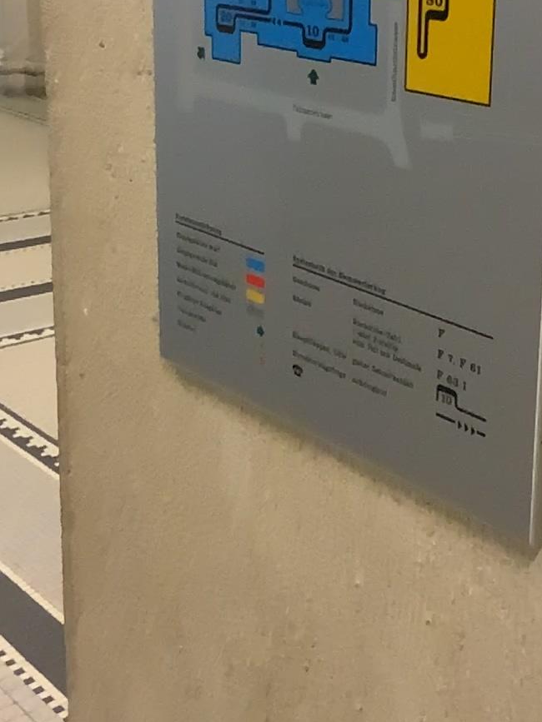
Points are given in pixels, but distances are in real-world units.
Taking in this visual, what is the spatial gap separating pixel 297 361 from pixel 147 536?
34 cm

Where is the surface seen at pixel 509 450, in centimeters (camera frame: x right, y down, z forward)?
(15, 5, 83)

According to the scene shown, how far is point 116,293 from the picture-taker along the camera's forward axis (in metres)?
1.22

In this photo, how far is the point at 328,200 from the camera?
0.92 m

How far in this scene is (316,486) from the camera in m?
1.03

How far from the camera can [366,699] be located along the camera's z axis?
1.04 meters

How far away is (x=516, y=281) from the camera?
79 centimetres

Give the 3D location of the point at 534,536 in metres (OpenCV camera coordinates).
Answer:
(0.17, 0.11, 0.85)

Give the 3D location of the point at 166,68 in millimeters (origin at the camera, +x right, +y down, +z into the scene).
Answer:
(-84, -232, 1049)

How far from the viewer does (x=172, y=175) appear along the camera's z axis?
108 cm

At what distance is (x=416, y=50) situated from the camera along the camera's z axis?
0.82m

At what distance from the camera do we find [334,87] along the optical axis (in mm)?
885

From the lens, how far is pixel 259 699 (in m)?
1.16
